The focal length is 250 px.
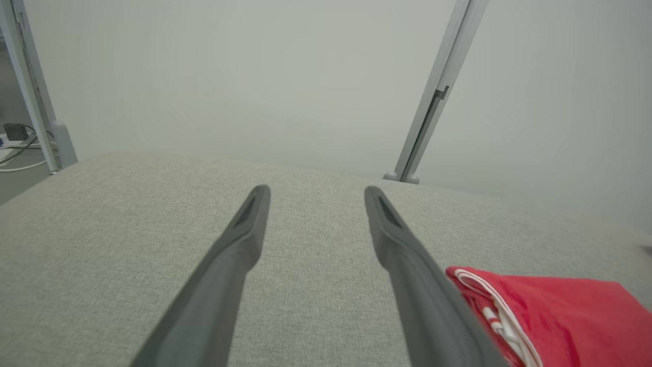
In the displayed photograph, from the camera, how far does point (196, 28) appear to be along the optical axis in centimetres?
56.1

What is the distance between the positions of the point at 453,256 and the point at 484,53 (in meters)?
0.542

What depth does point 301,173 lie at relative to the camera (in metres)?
0.410

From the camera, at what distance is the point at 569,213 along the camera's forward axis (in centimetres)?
43.9

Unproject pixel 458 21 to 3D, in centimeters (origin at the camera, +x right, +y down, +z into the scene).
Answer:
(30.0, -35.0, 55.0)

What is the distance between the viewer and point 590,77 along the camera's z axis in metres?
0.601

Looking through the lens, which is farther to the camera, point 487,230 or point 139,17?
point 139,17

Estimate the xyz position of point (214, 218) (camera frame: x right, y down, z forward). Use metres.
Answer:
(-0.123, 0.047, 0.276)

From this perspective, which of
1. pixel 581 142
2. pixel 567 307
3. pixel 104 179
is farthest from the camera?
pixel 581 142

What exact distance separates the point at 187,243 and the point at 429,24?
63.5 cm

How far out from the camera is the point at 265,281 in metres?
0.218

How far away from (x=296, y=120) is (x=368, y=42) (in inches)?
10.08

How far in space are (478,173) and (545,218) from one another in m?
0.363

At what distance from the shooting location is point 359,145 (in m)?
0.704

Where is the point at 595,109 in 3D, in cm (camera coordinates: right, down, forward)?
(73.8, -18.2, 64.3)

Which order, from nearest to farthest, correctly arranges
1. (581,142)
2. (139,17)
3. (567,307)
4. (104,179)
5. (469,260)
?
(567,307) < (469,260) < (104,179) < (139,17) < (581,142)

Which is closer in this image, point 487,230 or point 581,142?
point 487,230

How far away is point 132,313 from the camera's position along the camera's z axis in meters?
0.178

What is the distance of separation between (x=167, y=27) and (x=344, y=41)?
408 millimetres

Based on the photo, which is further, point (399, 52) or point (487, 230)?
point (399, 52)

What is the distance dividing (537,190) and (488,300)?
0.797 meters

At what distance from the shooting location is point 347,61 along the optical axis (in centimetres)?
59.7

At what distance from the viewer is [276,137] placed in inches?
27.24
